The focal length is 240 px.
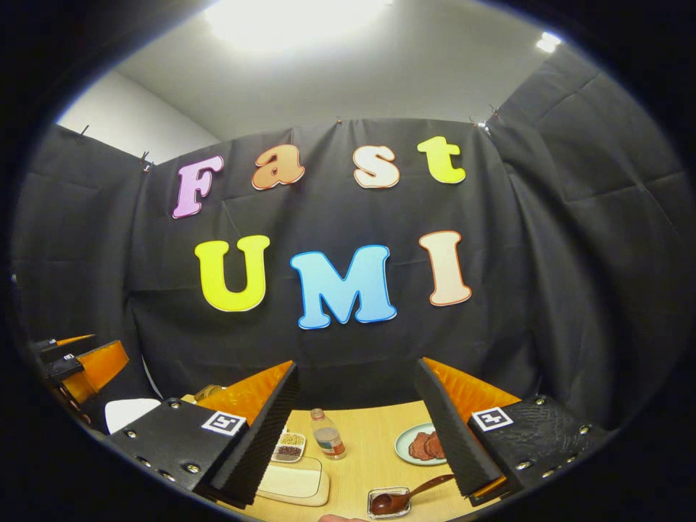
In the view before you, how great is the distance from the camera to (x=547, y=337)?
586 mm

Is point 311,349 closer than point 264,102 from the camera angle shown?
Yes

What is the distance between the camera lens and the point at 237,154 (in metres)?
0.944

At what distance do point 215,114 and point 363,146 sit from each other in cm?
192.9

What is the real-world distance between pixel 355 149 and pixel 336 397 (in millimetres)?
1189

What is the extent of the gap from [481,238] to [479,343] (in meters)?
0.479

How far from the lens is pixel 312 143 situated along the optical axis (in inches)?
37.64

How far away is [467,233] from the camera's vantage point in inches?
33.76

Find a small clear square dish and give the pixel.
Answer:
(402, 509)

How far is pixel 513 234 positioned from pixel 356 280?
705 millimetres

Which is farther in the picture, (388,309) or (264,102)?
(264,102)

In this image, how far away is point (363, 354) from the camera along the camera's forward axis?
0.798m

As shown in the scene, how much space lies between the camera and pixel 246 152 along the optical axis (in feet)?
3.107

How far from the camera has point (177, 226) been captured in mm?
859

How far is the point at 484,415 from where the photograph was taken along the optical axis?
60mm

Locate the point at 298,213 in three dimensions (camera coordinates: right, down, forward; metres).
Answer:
(-0.195, -0.211, 0.892)

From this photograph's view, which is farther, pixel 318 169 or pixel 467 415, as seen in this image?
pixel 318 169

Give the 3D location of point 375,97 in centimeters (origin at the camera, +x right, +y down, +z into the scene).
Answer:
(24.0, -177.1, 171.2)
